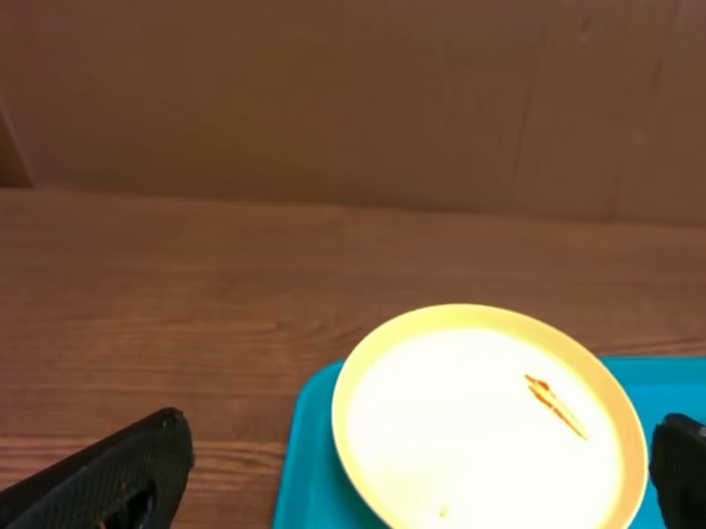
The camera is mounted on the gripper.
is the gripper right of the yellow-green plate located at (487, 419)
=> no
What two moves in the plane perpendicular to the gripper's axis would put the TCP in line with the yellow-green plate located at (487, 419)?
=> Move 4.2 cm to the right and 15.3 cm down.
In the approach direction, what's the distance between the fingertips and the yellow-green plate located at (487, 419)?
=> 16.3 cm or so.
